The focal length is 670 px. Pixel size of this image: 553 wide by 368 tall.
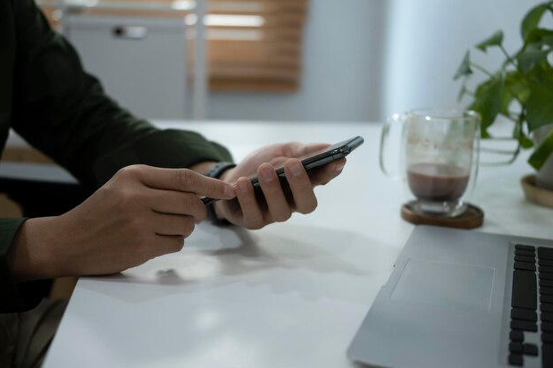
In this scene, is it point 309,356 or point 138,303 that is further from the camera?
point 138,303

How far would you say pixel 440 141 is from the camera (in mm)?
843

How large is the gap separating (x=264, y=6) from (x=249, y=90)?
1.33 ft

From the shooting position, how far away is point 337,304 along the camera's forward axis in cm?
58

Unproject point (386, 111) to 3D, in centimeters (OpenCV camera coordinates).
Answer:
(46, -30, 277)

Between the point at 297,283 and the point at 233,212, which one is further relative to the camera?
the point at 233,212

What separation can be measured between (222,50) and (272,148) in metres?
2.48

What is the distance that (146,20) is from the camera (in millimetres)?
2687

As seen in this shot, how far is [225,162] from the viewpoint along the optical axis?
0.94 meters

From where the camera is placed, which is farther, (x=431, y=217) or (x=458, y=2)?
(x=458, y=2)

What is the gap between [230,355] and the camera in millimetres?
490

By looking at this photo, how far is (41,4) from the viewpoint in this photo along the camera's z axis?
2752 mm

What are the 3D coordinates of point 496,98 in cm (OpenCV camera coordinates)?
(30, -12, 90)

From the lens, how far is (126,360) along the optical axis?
0.48 meters

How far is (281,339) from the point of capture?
0.51m

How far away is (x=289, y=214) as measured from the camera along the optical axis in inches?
28.2

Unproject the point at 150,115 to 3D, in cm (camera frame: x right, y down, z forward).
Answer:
(-52, -28, 278)

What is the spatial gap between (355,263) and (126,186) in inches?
9.6

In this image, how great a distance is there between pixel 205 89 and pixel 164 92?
22cm

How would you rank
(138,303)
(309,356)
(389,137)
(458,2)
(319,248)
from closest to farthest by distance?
(309,356) < (138,303) < (319,248) < (389,137) < (458,2)

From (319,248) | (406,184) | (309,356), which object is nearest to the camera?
(309,356)

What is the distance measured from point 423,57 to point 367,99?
1.11m

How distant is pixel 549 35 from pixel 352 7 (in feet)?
7.66
